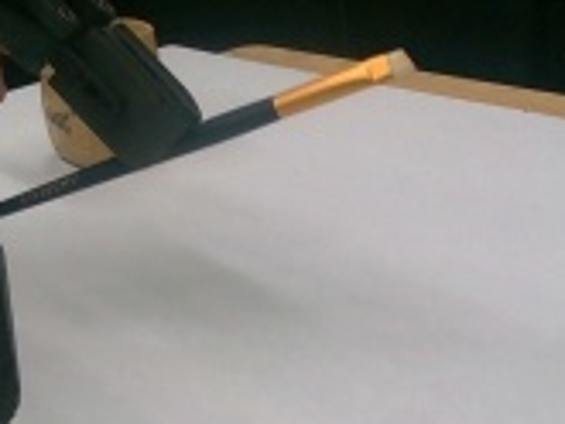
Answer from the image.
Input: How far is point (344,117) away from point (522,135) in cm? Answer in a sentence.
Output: It's about 11.7 centimetres.
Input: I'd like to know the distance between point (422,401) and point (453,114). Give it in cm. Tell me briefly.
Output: Best guess: 28.7 centimetres.
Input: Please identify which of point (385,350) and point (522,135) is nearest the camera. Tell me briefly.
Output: Point (385,350), I think.
